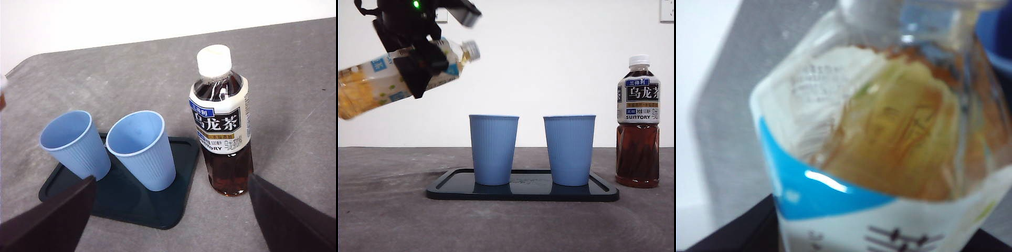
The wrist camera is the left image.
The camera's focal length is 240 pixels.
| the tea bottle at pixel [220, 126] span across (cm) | 5 |
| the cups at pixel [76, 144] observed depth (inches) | 13 |
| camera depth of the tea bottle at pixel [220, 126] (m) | 0.24 |
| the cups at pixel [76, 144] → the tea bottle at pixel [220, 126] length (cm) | 21 |
